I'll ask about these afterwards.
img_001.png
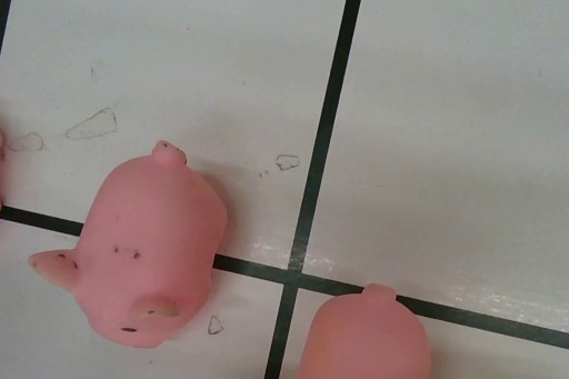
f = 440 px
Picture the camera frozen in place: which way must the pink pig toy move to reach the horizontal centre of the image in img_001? Right.
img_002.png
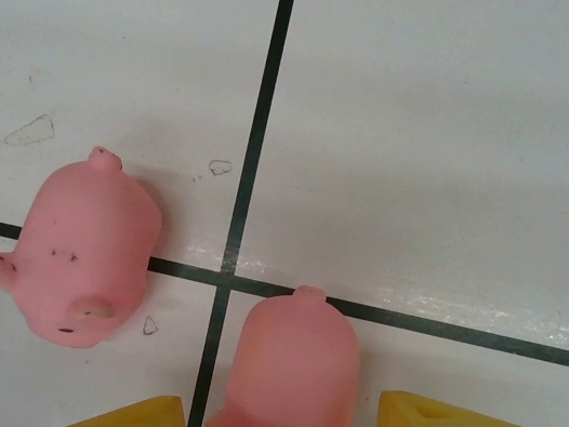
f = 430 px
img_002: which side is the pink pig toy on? Left.
